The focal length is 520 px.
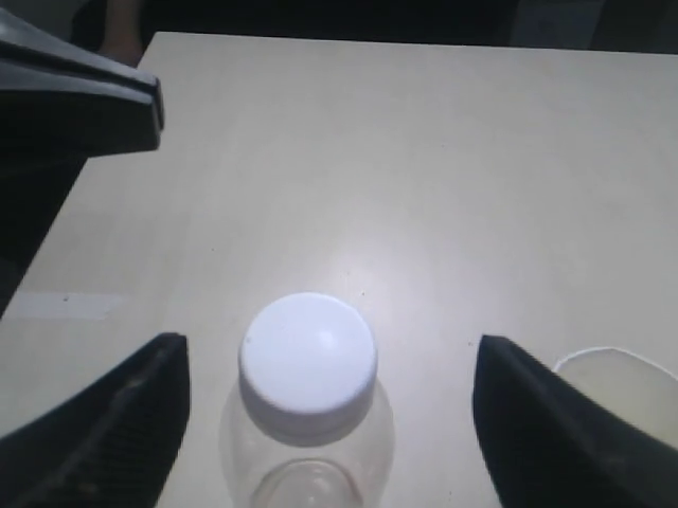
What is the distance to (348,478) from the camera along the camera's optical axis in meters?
0.152

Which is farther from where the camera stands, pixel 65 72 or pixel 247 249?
pixel 247 249

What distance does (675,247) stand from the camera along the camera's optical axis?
0.400 m

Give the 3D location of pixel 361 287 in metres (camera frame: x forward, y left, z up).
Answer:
(0.359, -0.017, -0.038)

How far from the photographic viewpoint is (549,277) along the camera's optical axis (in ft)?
1.221

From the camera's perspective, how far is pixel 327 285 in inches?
14.12

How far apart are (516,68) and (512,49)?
4.4cm

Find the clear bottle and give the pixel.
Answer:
(308, 365)

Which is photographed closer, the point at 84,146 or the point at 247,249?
the point at 84,146

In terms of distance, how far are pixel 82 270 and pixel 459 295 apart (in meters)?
0.257

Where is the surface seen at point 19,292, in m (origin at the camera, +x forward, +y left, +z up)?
(0.343, 0.207, -0.040)

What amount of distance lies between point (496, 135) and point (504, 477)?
1.412 ft

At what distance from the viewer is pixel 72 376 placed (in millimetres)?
304

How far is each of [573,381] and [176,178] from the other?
0.327 meters

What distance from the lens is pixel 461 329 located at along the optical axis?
0.338 meters

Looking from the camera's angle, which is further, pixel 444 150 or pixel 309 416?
pixel 444 150

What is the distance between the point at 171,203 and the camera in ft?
1.343

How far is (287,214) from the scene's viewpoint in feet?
1.334
